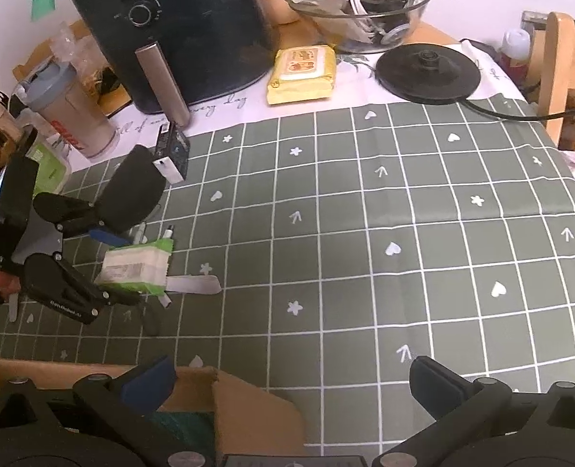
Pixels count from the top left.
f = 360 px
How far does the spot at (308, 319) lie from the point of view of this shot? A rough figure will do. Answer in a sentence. The camera is 322 mm from the spot at (308, 319).
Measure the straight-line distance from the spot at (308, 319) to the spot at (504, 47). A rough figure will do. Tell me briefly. Close to 721 mm.
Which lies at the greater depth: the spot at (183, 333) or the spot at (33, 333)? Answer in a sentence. It would be the spot at (33, 333).
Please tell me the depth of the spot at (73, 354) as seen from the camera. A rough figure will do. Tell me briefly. 364 mm or so.
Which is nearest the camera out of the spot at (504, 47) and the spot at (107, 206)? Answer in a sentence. The spot at (107, 206) is nearer the lens.
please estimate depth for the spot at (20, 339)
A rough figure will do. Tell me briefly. About 400 mm.
